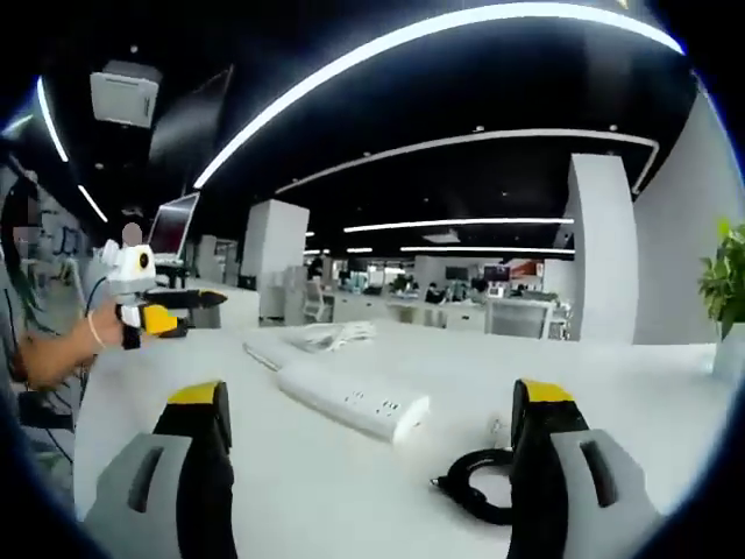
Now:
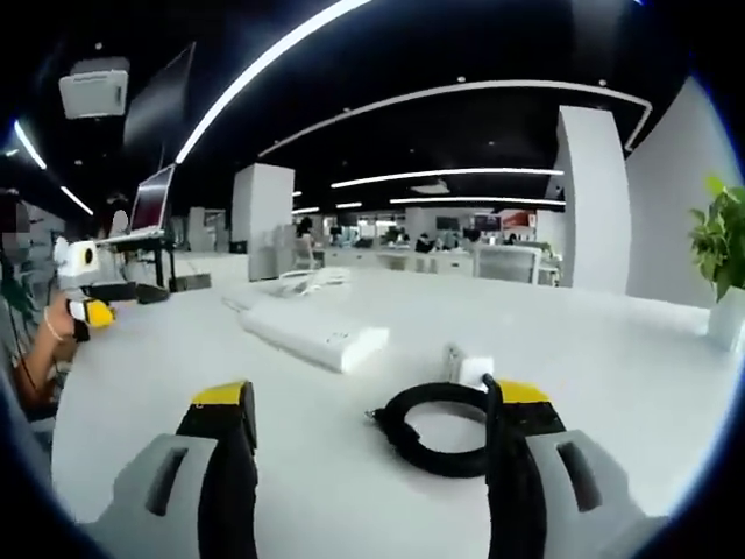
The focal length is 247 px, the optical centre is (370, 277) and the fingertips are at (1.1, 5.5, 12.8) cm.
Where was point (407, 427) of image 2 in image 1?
[474, 490]
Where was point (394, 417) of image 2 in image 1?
[458, 484]
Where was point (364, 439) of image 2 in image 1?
[431, 503]
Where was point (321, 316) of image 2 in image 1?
[360, 379]
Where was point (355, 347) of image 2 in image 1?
[405, 418]
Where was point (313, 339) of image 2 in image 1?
[361, 408]
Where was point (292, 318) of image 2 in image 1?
[331, 381]
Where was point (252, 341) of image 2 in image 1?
[289, 403]
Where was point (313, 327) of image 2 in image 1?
[359, 396]
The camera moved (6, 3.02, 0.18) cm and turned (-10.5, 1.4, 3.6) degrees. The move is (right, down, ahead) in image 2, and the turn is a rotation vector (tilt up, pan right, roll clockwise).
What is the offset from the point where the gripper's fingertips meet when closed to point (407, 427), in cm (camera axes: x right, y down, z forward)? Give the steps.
Same point in image 1: (474, 490)
Lens distortion: too large to triangulate
Estimated depth ≈ 13.4 cm
Right of the camera ≈ 2.3 cm
Down from the camera ≈ 9.5 cm
Offset = (right, down, depth) − fingertips = (2.3, 9.5, 13.4) − (1.1, 5.5, 12.8) = (1.2, 4.0, 0.6) cm
Would the fingertips close on that exact spot? no
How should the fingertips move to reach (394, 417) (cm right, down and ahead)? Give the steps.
Same point in image 1: (458, 484)
Lens distortion: too large to triangulate
Estimated depth ≈ 14.8 cm
Right of the camera ≈ 1.6 cm
Down from the camera ≈ 9.5 cm
Offset = (right, down, depth) − fingertips = (1.6, 9.5, 14.8) − (1.1, 5.5, 12.8) = (0.5, 4.0, 2.0) cm
Would the fingertips close on that exact spot? no
